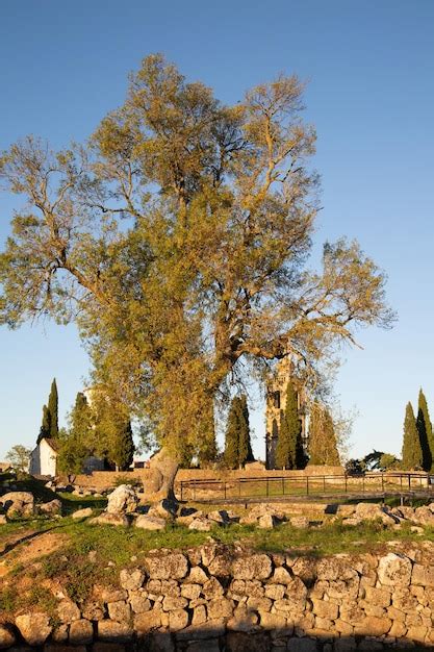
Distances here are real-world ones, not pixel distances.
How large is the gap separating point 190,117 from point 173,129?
3.08ft

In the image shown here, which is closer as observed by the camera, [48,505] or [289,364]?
[48,505]

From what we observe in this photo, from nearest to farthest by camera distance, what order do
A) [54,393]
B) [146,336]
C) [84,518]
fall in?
[84,518] → [146,336] → [54,393]

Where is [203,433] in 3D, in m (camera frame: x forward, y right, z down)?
(24.25, -0.40, 3.19)

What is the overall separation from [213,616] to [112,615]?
1757mm

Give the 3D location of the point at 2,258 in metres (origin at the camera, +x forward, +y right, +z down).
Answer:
(26.41, -6.91, -2.16)

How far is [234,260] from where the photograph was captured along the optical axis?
82.4ft

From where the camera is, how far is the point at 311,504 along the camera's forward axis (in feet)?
84.0

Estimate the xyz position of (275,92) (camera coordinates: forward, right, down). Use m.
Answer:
(28.61, 2.04, -8.16)

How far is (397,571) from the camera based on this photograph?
15219 millimetres

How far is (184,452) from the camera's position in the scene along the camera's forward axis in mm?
24750

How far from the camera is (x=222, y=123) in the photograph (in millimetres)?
28969

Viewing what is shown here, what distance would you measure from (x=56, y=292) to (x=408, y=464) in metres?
40.7

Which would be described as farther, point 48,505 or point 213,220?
point 213,220

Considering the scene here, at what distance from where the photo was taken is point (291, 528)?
1755 cm

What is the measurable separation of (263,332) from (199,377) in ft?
8.70

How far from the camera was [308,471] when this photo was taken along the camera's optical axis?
47.9 meters

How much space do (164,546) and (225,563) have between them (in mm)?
1255

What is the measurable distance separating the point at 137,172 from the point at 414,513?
15.7 metres

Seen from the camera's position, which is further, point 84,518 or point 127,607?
point 84,518

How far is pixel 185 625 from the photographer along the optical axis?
46.5ft

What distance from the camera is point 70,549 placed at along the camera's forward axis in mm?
15422

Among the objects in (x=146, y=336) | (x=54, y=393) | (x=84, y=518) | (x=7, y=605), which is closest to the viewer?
(x=7, y=605)
